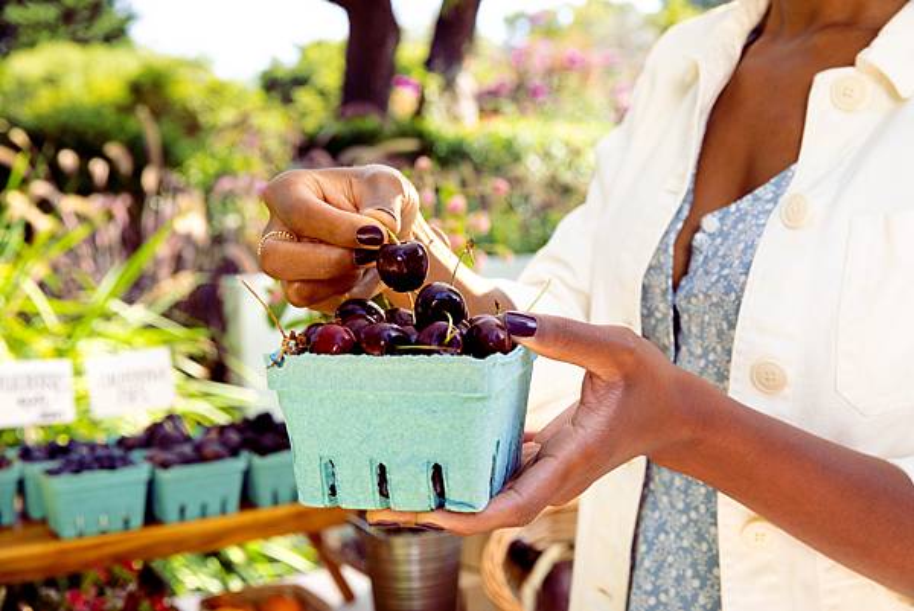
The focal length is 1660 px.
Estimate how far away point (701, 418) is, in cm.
87.7
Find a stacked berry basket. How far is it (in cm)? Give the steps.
Position in the image: (404, 398)
Edge pixels: (288, 422), (529, 374)
Size in pixels = sqrt((529 - 288)**2 + (422 - 374)**2) = 246 px
Physical size ~ 12.3 cm
Distance = focal length * physical size / size in pixels = 1660 * 12.3 / 246 = 83.0 cm
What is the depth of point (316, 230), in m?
0.899
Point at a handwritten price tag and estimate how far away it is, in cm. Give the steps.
Position in the image: (130, 381)
Edge pixels: (89, 389), (172, 374)
Size in pixels = sqrt((172 - 89)**2 + (389 - 374)**2) = 84 px
Physical size ~ 8.5 cm
Distance = focal length * physical size / size in pixels = 1660 * 8.5 / 84 = 168.0 cm
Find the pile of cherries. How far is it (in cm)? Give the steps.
Position in the image: (401, 323)
Edge pixels: (285, 339), (498, 317)
Size in pixels = sqrt((498 - 285)**2 + (339 - 317)**2) = 214 px
Physical size ~ 11.0 cm
Distance = focal length * physical size / size in pixels = 1660 * 11.0 / 214 = 85.3 cm
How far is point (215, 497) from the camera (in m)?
1.531
